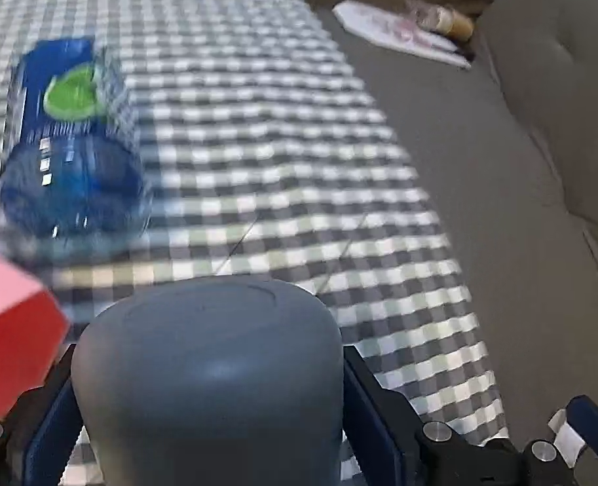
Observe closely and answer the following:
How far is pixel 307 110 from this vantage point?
289mm

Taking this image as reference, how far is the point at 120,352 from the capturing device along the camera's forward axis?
0.236ft

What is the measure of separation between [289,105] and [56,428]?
26.2cm

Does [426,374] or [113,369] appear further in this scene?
[426,374]

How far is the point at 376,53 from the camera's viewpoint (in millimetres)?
791

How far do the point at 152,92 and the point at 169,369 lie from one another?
237 millimetres

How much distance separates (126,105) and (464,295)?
23.0 cm

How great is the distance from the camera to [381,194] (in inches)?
10.52

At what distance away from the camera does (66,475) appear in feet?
0.43

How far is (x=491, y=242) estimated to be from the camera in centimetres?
60.1

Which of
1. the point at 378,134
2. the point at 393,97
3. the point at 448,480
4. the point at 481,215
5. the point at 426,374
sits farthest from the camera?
the point at 393,97

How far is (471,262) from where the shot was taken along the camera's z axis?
0.56 meters

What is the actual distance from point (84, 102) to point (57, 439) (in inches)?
5.52

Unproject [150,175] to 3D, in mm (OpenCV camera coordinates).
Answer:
(-84, -39, 218)

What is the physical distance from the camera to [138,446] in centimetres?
6.7

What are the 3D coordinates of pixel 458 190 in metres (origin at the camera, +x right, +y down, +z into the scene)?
(0.270, -0.085, 0.635)

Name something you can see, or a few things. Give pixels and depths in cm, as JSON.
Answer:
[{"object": "grey cup", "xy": [214, 454], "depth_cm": 6.7}, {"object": "checkered table", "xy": [293, 127], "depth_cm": 27.2}, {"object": "blue bottle", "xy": [73, 153], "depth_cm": 13.9}]
